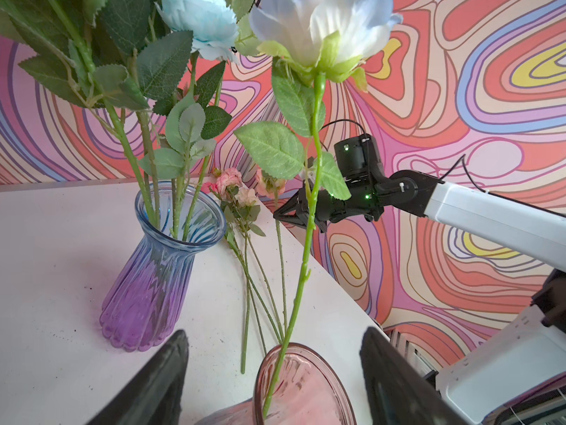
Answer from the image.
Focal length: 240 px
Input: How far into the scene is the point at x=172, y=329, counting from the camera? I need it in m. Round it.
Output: 0.38 m.
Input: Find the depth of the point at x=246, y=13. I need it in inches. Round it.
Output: 9 in.
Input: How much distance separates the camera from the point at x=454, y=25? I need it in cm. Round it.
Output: 57 cm.
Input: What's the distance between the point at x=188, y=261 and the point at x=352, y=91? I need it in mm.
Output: 653 mm.
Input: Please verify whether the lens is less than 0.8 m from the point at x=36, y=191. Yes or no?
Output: Yes.
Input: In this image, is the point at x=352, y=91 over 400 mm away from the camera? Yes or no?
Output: Yes.
